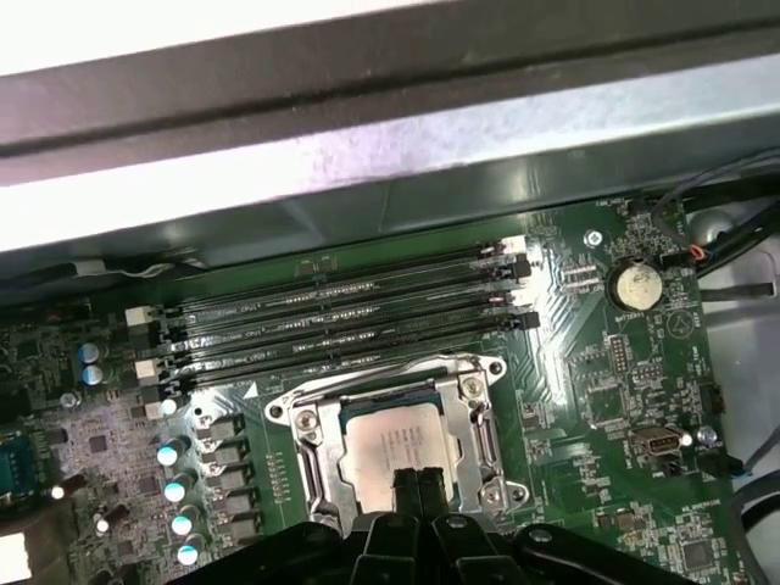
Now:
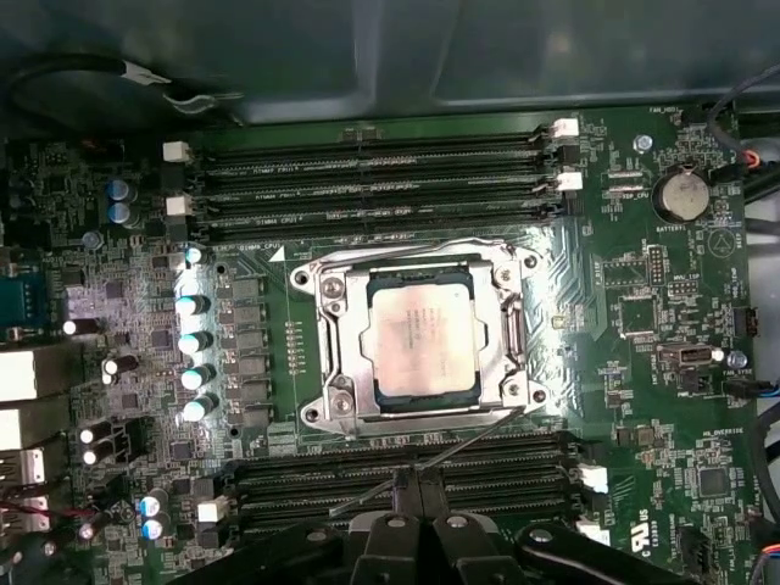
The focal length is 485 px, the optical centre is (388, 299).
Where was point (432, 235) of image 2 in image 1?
[397, 354]
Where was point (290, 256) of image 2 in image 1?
[263, 391]
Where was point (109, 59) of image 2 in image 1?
[59, 266]
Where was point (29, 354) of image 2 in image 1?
[20, 535]
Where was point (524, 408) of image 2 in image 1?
[504, 510]
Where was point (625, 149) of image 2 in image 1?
[577, 244]
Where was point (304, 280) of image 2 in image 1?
[278, 414]
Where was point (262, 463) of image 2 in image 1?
out of view
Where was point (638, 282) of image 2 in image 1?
[602, 372]
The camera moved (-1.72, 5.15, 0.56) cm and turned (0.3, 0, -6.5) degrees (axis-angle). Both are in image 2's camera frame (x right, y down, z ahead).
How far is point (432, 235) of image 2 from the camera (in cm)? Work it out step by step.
In image 1: (397, 354)
Lens distortion: small
With the camera's turn undone = (397, 354) rotated by (-0.3, 0, 6.5) degrees = (391, 357)
Shift in y = 357 - 235 = 122 px
Pixels from centre = 357 - 299 = 58 px
Depth = (focal length * move down - pixels from centre * move ahead) / shift = (485 * 5.15 - 58 * 0.56) / 122 = (2497.75 - 32.48) / 122 = 2465.27 / 122 = 20.2 cm
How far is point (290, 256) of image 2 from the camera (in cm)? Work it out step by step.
In image 1: (263, 391)
Lens distortion: small
With the camera's turn undone = (263, 391) rotated by (-0.3, 0, 6.5) degrees = (253, 379)
Shift in y = 379 - 256 = 123 px
Pixels from centre = 379 - 299 = 80 px
Depth = (focal length * move down - pixels from centre * move ahead) / shift = (485 * 5.15 - 80 * 0.56) / 123 = (2497.75 - 44.8) / 123 = 2452.95 / 123 = 19.9 cm
